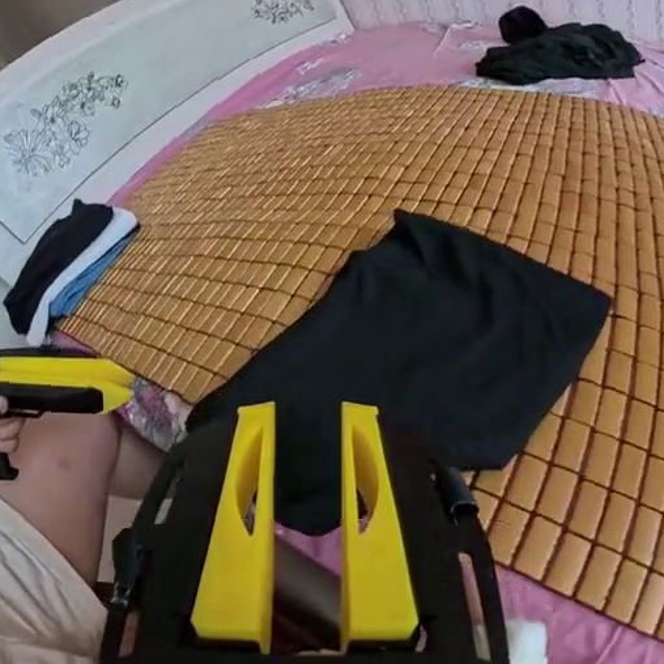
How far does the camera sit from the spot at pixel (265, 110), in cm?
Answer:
95.6 centimetres
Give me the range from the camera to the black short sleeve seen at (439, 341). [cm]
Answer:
30.2 centimetres
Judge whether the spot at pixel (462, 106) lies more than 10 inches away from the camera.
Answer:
yes
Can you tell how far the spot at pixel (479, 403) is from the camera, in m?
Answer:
0.258 metres
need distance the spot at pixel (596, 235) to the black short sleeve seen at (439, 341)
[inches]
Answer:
9.5 inches
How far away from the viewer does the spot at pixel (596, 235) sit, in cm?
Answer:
34.8 centimetres
